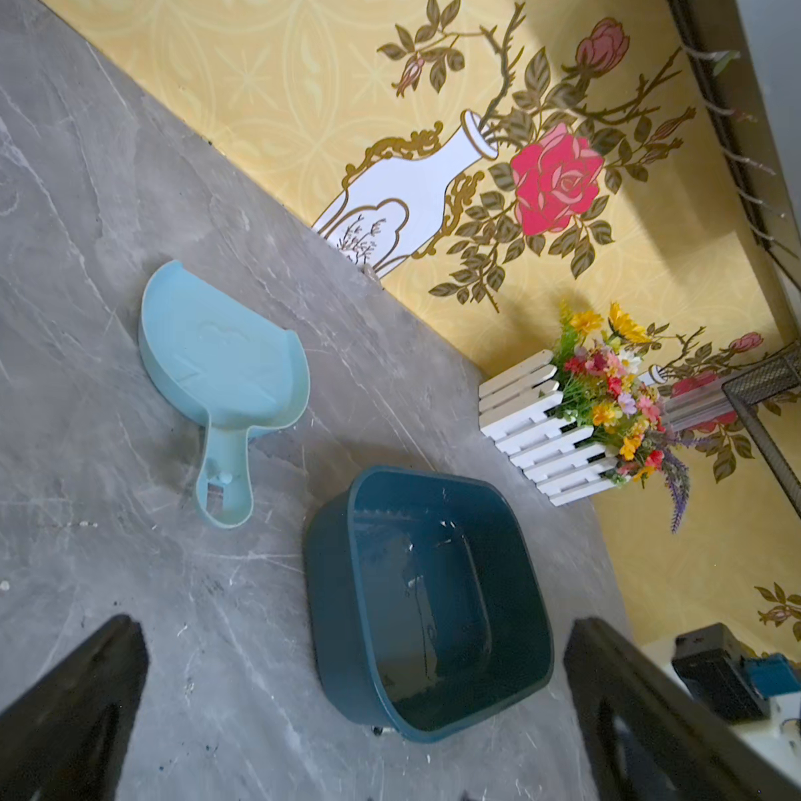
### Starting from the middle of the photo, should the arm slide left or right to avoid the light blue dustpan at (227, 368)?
right

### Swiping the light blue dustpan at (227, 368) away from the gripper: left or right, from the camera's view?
left

